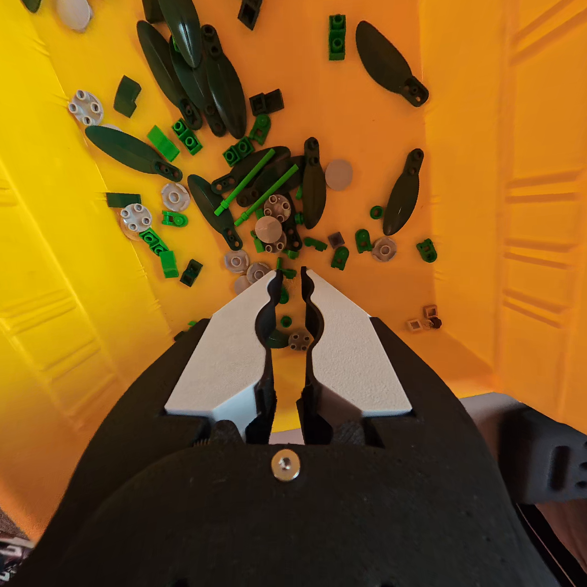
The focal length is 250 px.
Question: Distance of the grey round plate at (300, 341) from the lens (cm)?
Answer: 17.2 cm

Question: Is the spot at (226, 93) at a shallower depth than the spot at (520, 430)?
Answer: Yes

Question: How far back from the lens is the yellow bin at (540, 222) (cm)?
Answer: 9.0 cm

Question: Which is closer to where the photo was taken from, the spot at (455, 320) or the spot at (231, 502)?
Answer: The spot at (231, 502)

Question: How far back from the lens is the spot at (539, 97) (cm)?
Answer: 8.1 cm

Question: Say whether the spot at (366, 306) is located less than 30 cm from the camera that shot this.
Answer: Yes

